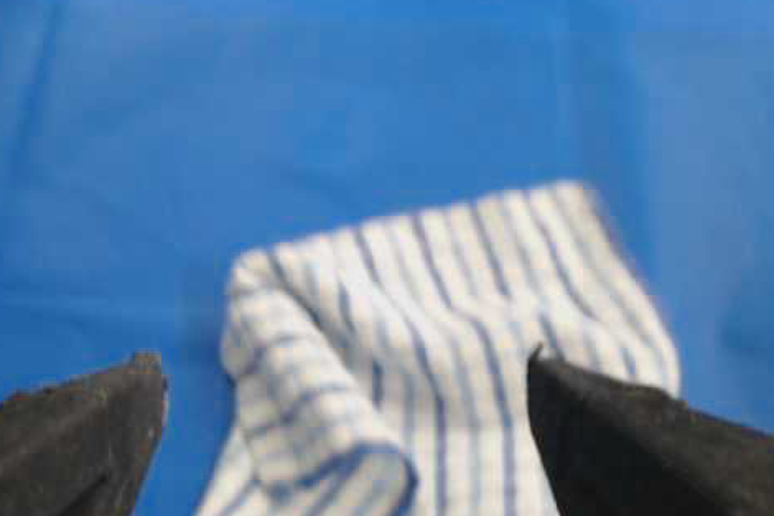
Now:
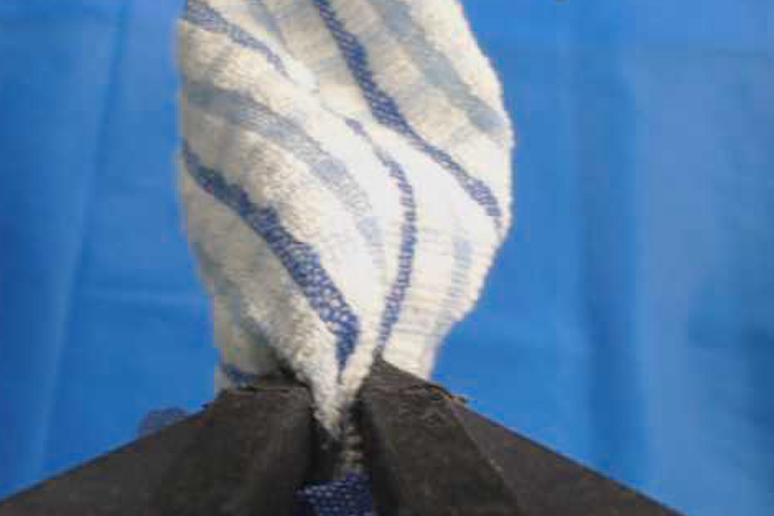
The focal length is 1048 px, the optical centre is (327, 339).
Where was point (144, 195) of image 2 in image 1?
[70, 191]
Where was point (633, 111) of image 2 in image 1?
[634, 96]
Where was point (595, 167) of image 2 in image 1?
[595, 154]
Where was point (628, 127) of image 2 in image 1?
[630, 113]
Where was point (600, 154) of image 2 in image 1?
[600, 140]
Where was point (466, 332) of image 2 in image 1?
hidden
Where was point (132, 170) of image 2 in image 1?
[58, 165]
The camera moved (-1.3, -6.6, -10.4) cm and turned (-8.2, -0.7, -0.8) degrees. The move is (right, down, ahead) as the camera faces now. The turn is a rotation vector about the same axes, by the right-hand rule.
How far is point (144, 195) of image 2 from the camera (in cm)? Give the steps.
Same point in image 1: (70, 191)
Lens distortion: small
With the camera's turn undone = (70, 191) rotated by (8.2, 0.7, 0.8) degrees = (79, 31)
Disparity in y = 31 - 195 = -164 px
Pixels from centre = 31 - 339 = -308 px
Depth = (focal length * move down - pixels from centre * move ahead) / disparity = (1048 * (-6.6) - (-308) * (-10.4)) / (-164) = (-6916.8 - 3203.2) / (-164) = -10120 / (-164) = 61.7 cm
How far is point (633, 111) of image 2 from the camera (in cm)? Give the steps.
Same point in image 1: (634, 96)
Lens distortion: small
With the camera's turn undone = (634, 96) rotated by (8.2, 0.7, 0.8) degrees = (667, -65)
Disparity in y = -65 - 111 = -176 px
Pixels from centre = -65 - 339 = -404 px
Depth = (focal length * move down - pixels from centre * move ahead) / disparity = (1048 * (-6.6) - (-404) * (-10.4)) / (-176) = (-6916.8 - 4201.6) / (-176) = -11118.4 / (-176) = 63.2 cm
